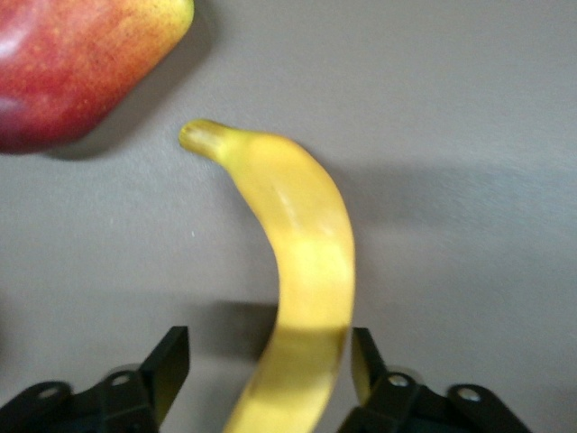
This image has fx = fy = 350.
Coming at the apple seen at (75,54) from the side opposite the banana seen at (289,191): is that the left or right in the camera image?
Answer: left
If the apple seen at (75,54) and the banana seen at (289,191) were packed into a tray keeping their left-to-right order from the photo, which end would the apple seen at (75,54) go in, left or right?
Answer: left
